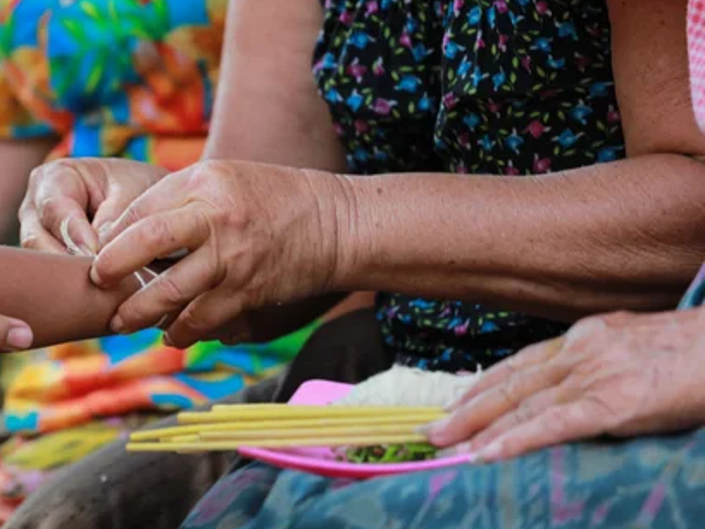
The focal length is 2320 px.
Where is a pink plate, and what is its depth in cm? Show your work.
Position in the image: (326, 454)
Opposite edges: (240, 448), (469, 462)
Apparent size = sqrt((469 - 240)^2 + (462 - 448)^2) = 229 px
True size: about 13.2 cm
Depth = focal length * true size / apparent size = 2320 * 13.2 / 229 = 133.7 cm
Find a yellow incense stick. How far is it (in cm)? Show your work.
Position in the image: (278, 441)
Opposite edges: (130, 448), (423, 438)
Apparent size = sqrt((423 - 130)^2 + (448 - 438)^2) = 293 px
True size: about 16.6 cm
Depth = focal length * true size / apparent size = 2320 * 16.6 / 293 = 131.4 cm
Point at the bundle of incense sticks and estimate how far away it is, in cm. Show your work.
Position in the image: (286, 428)
Opposite edges: (131, 435), (445, 414)
Apparent size = sqrt((445 - 131)^2 + (435 - 414)^2) = 315 px
True size: about 18.1 cm
Depth = focal length * true size / apparent size = 2320 * 18.1 / 315 = 133.3 cm
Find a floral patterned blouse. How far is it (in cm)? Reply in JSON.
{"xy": [464, 85], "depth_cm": 154.8}
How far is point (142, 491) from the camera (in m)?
1.592
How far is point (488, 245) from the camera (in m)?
1.494
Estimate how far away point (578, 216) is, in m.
1.472
